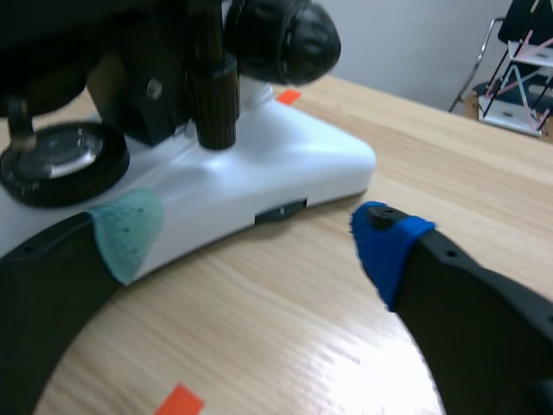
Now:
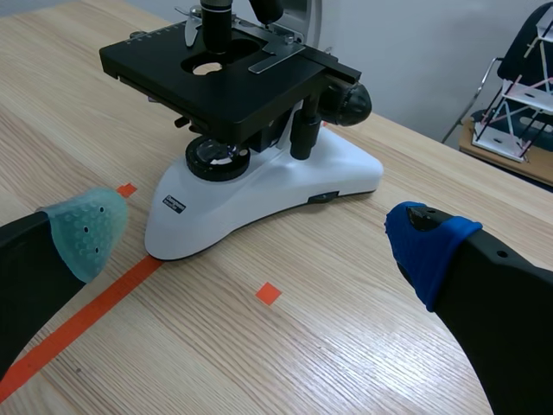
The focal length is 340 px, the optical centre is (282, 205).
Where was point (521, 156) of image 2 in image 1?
[539, 129]
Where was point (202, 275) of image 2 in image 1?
[56, 384]
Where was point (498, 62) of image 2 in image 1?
[499, 23]
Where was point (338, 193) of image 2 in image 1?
[305, 202]
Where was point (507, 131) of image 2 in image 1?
[519, 102]
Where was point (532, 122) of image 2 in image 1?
[545, 90]
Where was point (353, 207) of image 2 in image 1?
[335, 222]
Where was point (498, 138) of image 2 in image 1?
[508, 112]
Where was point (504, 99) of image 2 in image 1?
[512, 64]
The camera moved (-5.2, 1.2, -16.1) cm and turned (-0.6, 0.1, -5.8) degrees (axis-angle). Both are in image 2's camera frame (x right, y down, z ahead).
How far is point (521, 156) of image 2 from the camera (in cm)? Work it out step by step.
In image 1: (539, 129)
Lens distortion: small
With the camera's turn undone = (539, 129) rotated by (0.6, -0.1, 5.8) degrees = (545, 152)
Disparity in x = 545 − 521 = 24 px
Pixels from centre = 545 − 282 = 263 px
Depth = (focal length × move right − pixels from centre × move ahead) / disparity = (340 × (-5.2) − 263 × (-16.1)) / 24 = (-1768 − (-4234.3)) / 24 = 2466.3 / 24 = 102.8 cm
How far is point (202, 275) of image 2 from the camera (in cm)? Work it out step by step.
In image 1: (56, 384)
Lens distortion: small
With the camera's turn undone = (56, 384) rotated by (0.6, -0.1, 5.8) degrees = (40, 356)
Disparity in x = 40 − 202 = -162 px
Pixels from centre = 40 − 282 = -242 px
Depth = (focal length × move right − pixels from centre × move ahead) / disparity = (340 × (-5.2) − (-242) × (-16.1)) / (-162) = (-1768 − 3896.2) / (-162) = -5664.2 / (-162) = 35.0 cm
